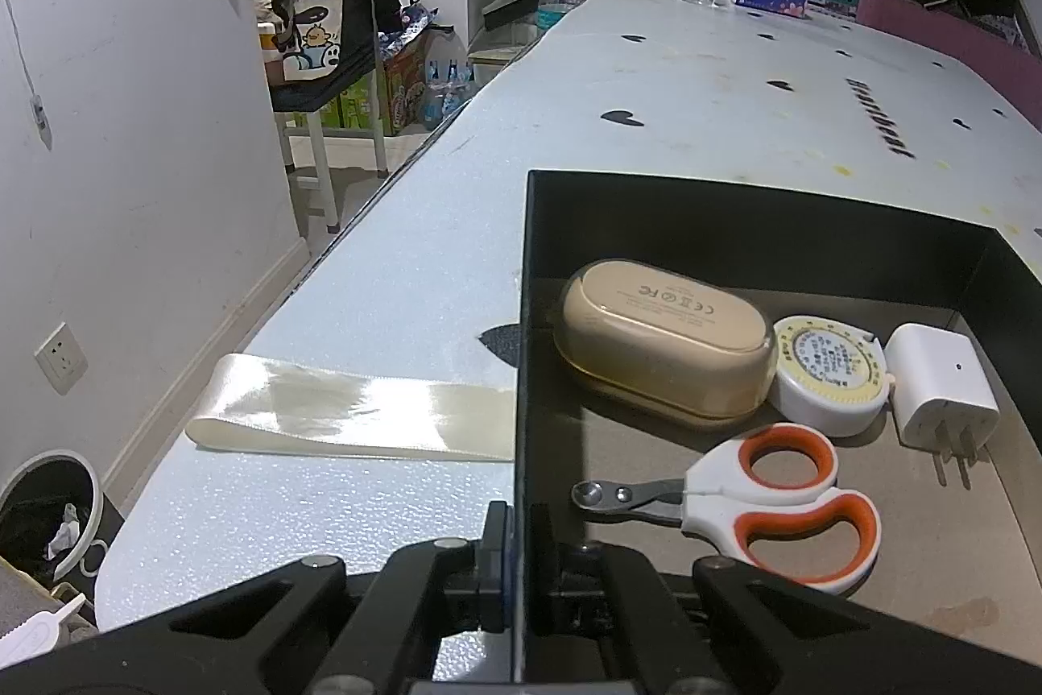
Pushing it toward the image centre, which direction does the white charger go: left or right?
Left.
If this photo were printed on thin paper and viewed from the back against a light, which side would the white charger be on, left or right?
Left.
